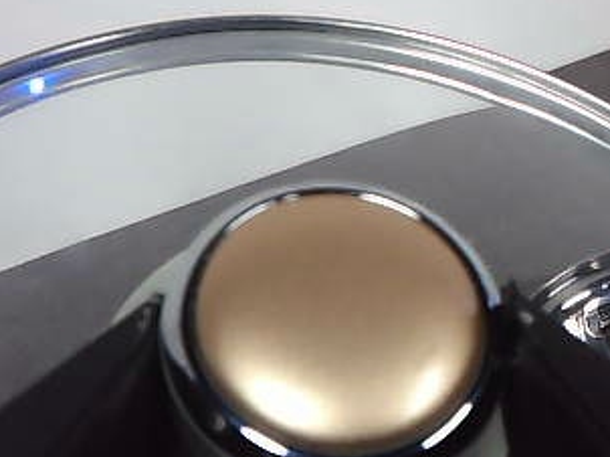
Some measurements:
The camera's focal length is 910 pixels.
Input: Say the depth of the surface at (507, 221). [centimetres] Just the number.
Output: 73.7
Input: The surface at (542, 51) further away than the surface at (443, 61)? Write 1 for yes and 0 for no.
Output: 1
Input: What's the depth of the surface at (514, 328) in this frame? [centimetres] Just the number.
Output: 11.8
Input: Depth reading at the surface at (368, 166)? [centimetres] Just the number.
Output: 89.2
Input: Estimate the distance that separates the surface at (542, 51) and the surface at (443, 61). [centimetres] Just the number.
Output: 80.0
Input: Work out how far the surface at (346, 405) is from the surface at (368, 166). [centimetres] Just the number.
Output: 79.5
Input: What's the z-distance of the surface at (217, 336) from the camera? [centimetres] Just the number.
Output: 10.7
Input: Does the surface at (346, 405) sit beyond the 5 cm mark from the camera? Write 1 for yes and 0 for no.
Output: 1
